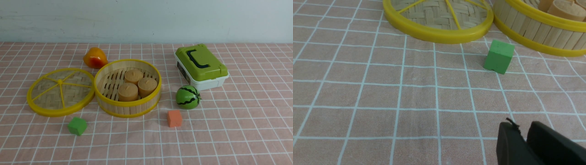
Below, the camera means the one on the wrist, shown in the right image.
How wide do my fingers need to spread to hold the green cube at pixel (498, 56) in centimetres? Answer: 3 cm.
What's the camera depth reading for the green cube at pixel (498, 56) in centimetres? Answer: 30 cm.
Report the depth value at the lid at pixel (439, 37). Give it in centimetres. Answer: 34 cm.
